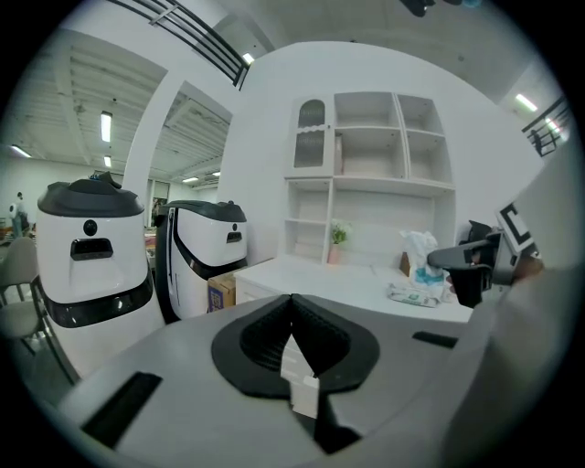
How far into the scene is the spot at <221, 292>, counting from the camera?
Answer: 543 millimetres
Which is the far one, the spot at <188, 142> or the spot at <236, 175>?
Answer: the spot at <188, 142>
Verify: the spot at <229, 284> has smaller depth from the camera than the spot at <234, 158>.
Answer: yes
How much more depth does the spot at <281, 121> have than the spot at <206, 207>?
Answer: 296 millimetres
